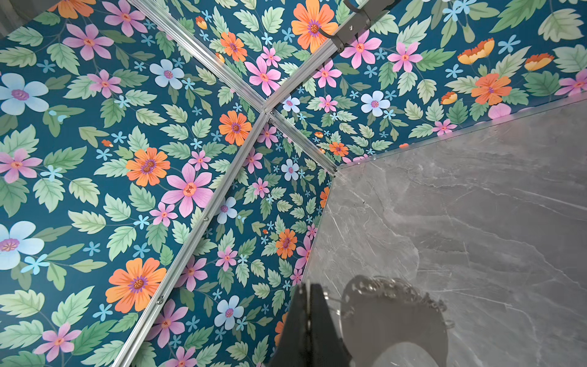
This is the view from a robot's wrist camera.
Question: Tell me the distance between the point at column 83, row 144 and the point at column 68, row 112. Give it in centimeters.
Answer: 7.6 cm

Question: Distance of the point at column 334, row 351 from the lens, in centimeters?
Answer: 6.0 cm

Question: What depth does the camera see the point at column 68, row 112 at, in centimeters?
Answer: 48.6 cm

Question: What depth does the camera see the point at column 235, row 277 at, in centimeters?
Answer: 66.2 cm

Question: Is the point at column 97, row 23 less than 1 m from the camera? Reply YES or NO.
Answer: YES

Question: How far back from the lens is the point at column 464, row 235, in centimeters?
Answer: 43.8 cm

